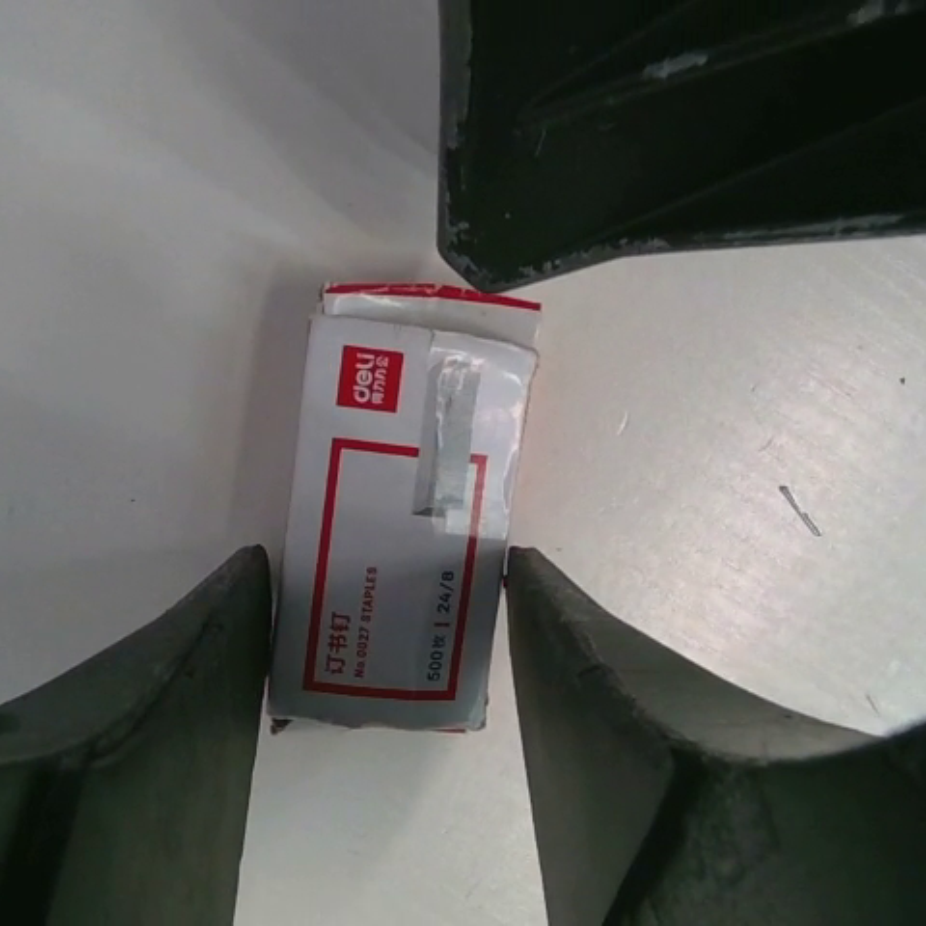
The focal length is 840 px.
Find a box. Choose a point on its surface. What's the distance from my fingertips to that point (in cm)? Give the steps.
Where the fingertips would meet: pixel (388, 567), depth ≈ 14.9 cm
Box: pixel (419, 371), depth ≈ 13.7 cm
Forward = object depth - fingertip depth = 13.7 - 14.9 = -1.2 cm
Right of the fingertips ≈ 0.5 cm
Down from the fingertips ≈ -3.3 cm
Straight-line distance = √(forward² + right² + down²) = √((-1.2)² + 0.5² + (-3.3)²) = 3.5 cm
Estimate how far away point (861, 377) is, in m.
0.159
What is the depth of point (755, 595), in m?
0.162
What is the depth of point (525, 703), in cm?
12.4
